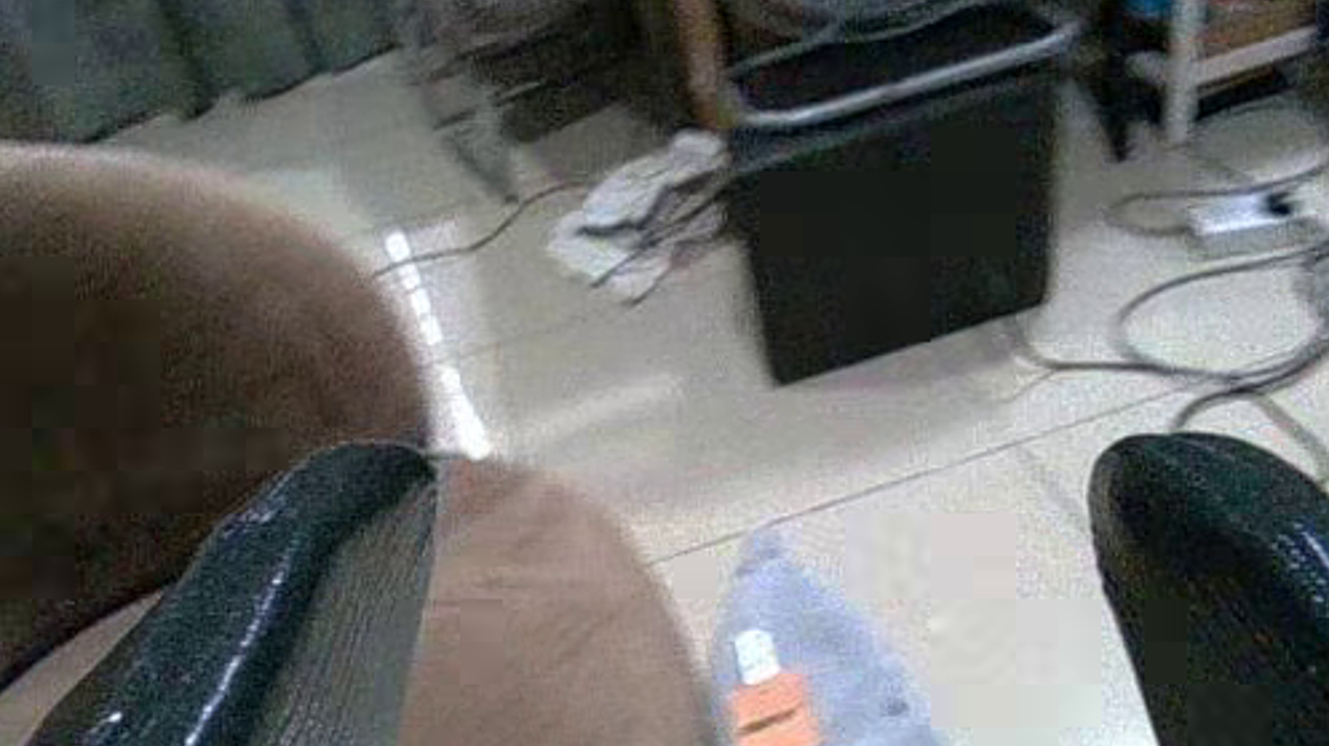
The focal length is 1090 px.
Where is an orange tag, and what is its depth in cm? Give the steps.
Position in the image: (776, 731)
Endpoints: (733, 730), (811, 709)
Apparent size = sqrt((811 - 733)^2 + (730 - 709)^2) = 81 px
True size: about 4.1 cm
Distance = focal length * true size / apparent size = 1090 * 4.1 / 81 = 55.2 cm
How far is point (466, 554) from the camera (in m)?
0.699
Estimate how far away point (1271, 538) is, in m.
0.076
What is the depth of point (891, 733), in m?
0.560
